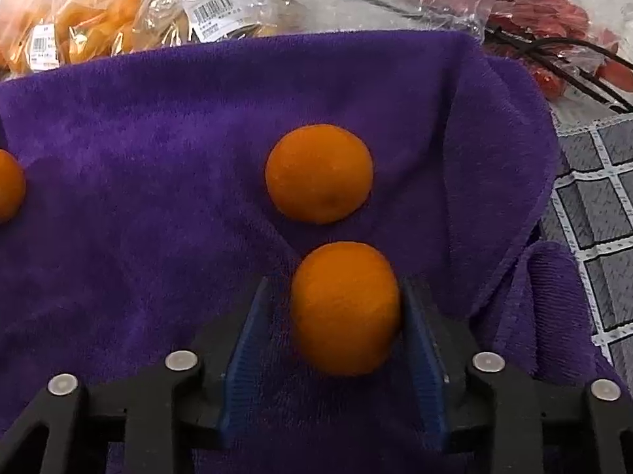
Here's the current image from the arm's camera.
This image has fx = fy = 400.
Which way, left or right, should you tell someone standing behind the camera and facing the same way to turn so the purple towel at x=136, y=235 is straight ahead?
left
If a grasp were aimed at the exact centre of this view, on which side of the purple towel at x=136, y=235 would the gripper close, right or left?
right
